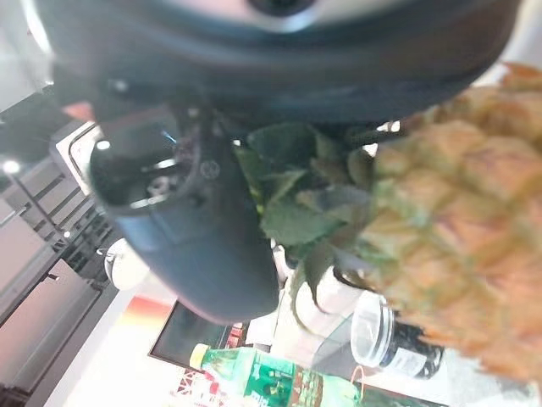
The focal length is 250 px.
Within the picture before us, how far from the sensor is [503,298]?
0.256 ft

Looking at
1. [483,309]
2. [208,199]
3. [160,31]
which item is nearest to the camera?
[160,31]

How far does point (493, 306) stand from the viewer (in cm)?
8.1

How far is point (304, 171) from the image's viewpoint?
0.080m

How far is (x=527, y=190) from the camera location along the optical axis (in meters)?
0.074

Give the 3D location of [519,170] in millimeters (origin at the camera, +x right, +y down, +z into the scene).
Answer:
(76, -12, 76)

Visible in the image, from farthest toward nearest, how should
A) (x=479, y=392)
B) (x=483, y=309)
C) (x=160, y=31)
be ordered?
(x=479, y=392), (x=483, y=309), (x=160, y=31)

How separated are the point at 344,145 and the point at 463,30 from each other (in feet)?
0.129

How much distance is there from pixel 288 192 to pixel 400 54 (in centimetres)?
4.8

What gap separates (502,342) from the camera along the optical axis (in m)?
0.081

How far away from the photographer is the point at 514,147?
0.079 meters

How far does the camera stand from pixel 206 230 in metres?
0.065

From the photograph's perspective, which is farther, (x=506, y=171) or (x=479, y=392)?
(x=479, y=392)

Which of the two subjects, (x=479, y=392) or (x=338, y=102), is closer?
(x=338, y=102)

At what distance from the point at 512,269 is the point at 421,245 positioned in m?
0.026

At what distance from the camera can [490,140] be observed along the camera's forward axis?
8.2 cm

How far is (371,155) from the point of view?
0.081 metres

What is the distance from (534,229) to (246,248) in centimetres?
8.3

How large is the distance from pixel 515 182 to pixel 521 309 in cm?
4.0

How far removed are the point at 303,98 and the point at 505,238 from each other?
0.241 ft

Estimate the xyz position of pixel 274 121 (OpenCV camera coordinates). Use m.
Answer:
(0.002, -0.025, 0.072)

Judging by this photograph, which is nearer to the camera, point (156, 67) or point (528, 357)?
point (156, 67)

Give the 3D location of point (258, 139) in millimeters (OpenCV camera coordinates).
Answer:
(-3, -22, 78)
